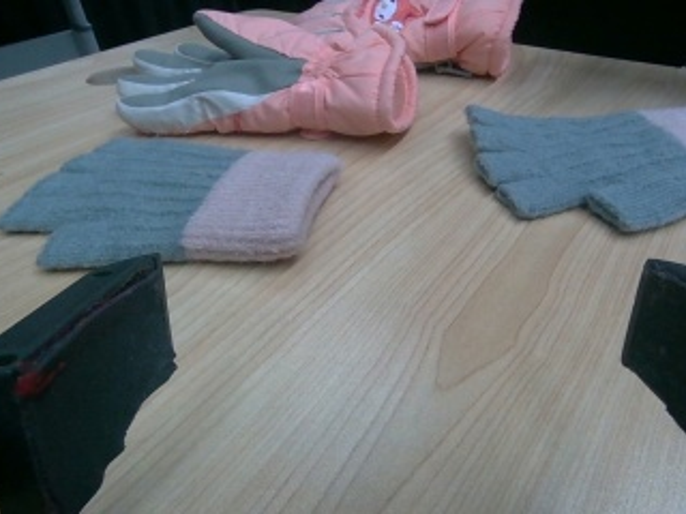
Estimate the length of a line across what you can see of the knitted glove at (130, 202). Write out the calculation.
Physical size ≈ 15.9 cm
Edge pixels: (11, 207), (328, 194)
Apparent size = √((328 - 11)² + (207 - 194)²) = 317 px
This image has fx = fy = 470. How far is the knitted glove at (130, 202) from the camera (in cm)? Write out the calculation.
Depth = focal length × physical size / apparent size = 470 × 15.9 / 317 = 23.6 cm
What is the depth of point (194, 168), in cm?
24.7
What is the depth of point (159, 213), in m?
0.220
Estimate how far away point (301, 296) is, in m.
0.184
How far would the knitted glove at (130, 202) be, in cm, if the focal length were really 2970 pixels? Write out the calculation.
Depth = focal length × physical size / apparent size = 2970 × 15.9 / 317 = 149.0 cm
